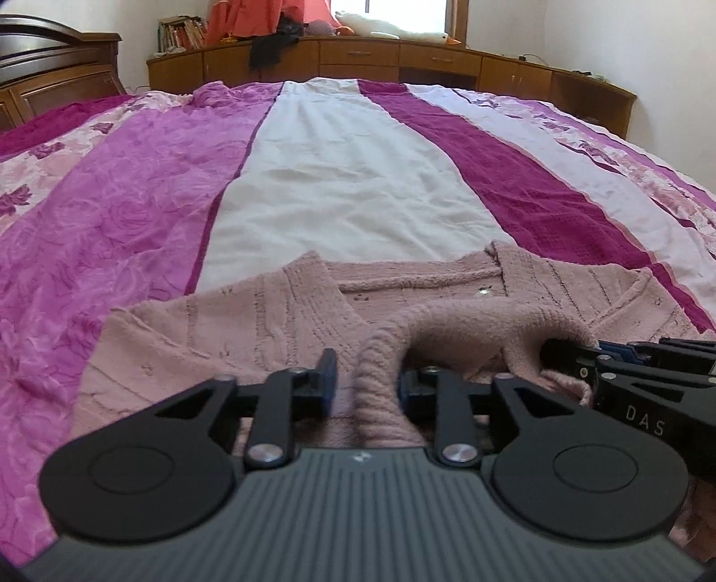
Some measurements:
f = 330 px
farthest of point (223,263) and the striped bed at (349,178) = striped bed at (349,178)
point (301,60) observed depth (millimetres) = 1790
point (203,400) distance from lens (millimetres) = 81
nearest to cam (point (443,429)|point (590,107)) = point (443,429)
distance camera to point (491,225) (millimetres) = 320
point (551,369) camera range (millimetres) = 157
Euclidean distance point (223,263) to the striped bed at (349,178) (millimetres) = 191
